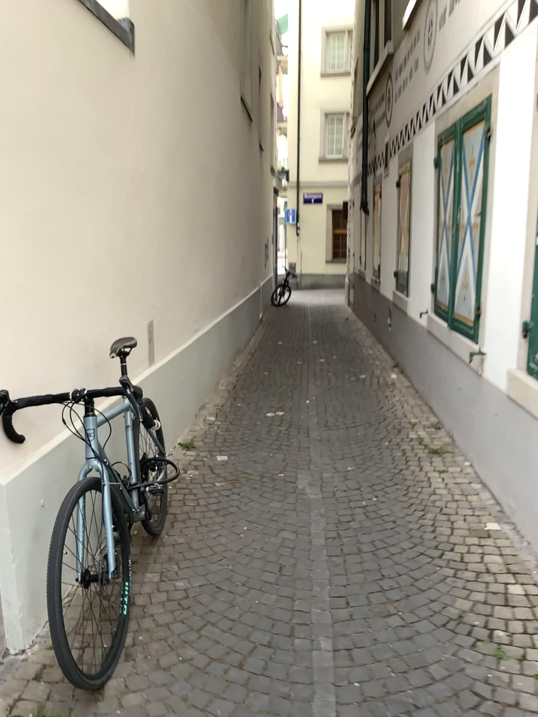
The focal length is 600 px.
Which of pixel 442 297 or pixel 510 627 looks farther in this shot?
pixel 442 297

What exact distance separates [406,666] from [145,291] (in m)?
2.50

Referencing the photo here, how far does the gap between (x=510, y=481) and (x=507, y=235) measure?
135 centimetres

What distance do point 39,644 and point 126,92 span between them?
108 inches

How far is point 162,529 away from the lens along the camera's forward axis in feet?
10.0

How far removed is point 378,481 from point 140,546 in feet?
5.28

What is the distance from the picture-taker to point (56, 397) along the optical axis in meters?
2.15

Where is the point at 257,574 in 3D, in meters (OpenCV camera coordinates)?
(-0.06, 1.00, 2.74)

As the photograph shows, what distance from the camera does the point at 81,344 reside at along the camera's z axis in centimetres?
272

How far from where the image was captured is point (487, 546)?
2.93 m

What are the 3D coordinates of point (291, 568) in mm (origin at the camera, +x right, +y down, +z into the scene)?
(100, 998, 2807)

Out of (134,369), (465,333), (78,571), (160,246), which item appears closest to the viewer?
(78,571)

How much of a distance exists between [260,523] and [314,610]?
0.82 meters

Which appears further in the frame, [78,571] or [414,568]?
[414,568]

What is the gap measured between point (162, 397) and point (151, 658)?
221 cm

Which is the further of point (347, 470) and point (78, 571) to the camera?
point (347, 470)

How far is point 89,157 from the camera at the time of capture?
280cm

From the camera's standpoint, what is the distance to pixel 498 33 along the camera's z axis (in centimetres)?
337

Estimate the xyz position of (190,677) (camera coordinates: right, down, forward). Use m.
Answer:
(-0.28, 1.12, 2.07)

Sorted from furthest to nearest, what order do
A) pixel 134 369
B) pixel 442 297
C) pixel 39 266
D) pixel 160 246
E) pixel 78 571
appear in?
pixel 442 297
pixel 160 246
pixel 134 369
pixel 39 266
pixel 78 571

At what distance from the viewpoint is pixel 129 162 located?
3.35 metres

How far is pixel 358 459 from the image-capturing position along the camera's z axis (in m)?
4.21

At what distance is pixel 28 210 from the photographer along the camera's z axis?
222 cm
